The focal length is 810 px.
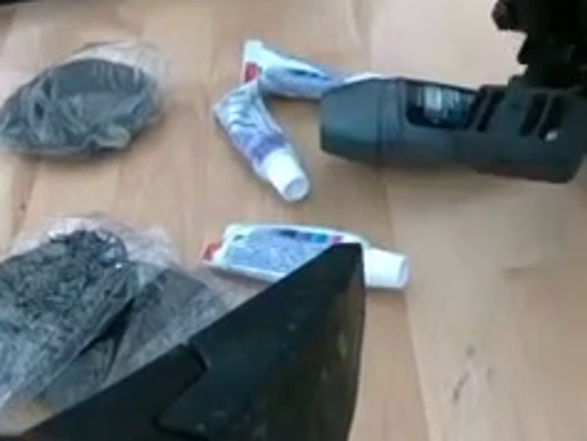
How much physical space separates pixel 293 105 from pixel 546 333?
0.204 meters

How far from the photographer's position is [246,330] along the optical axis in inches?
3.16

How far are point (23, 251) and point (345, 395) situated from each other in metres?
0.345

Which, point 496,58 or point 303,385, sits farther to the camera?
point 496,58

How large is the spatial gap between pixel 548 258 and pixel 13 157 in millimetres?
299

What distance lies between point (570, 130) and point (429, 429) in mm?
132

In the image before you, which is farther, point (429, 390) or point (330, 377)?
point (429, 390)

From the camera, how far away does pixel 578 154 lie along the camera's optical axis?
311 millimetres

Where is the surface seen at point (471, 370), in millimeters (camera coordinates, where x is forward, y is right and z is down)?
(330, 74, 62)

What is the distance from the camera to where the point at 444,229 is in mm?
381

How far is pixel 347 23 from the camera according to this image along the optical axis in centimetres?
50.6

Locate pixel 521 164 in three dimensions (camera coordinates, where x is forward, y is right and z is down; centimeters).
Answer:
(32.7, 9.6, -2.3)

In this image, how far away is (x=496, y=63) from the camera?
0.455 metres

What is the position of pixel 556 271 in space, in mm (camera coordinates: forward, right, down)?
(351, 119, 24)

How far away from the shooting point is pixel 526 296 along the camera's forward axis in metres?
0.347

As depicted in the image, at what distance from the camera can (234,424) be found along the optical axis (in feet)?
0.213

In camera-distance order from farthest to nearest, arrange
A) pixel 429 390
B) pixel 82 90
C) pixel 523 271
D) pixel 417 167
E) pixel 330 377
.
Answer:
pixel 82 90 > pixel 417 167 > pixel 523 271 > pixel 429 390 > pixel 330 377

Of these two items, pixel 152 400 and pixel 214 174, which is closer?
pixel 152 400

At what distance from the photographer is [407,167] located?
0.412 metres

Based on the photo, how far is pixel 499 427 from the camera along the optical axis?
311mm

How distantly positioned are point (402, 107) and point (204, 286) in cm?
12.5

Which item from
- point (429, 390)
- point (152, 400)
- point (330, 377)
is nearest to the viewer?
point (152, 400)

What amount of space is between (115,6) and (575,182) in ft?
1.131
